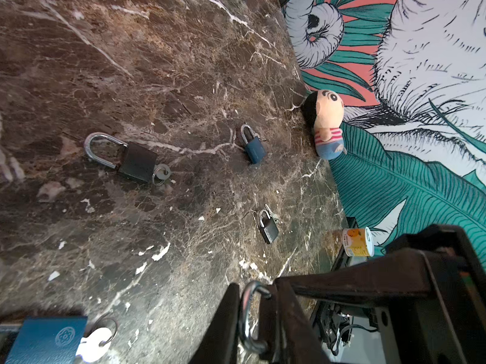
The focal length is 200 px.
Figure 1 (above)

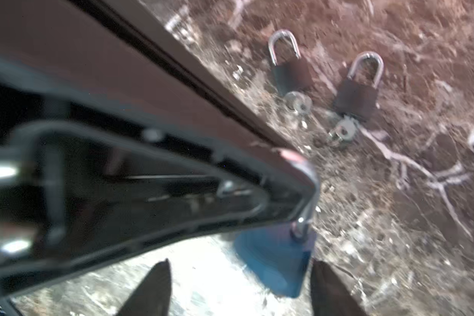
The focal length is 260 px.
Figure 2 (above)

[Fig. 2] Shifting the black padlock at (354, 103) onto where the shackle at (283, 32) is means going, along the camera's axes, 58 mm left, 65 mm up and 21 mm forward.
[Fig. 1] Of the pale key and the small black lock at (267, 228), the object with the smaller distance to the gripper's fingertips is the pale key.
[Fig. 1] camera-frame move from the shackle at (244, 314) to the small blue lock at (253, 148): 0 mm right, 95 mm up and 259 mm forward
